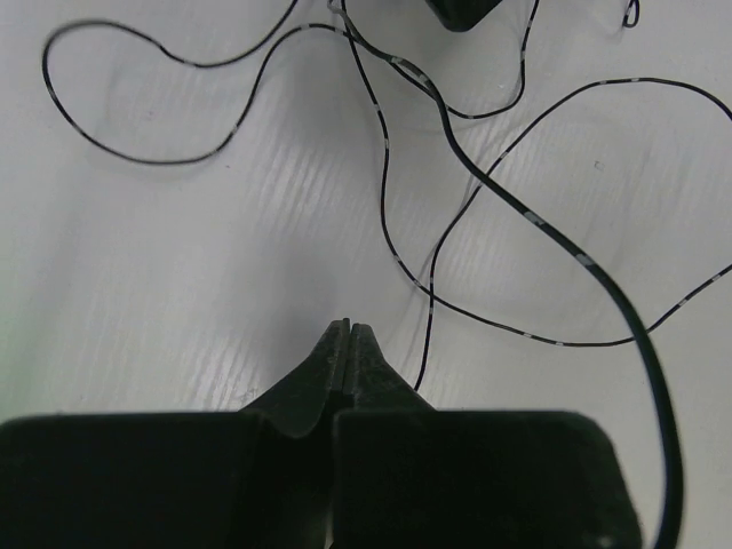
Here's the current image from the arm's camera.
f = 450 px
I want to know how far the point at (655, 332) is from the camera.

roughly 203 mm

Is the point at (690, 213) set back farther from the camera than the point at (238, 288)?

yes

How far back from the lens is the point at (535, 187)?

roughly 189 mm

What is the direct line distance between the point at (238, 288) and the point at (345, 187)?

roughly 58 mm

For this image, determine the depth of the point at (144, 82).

roughly 162 mm

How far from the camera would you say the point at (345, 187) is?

roughly 176 mm

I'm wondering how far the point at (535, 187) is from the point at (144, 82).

roughly 158 mm

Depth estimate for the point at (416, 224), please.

roughly 182 mm

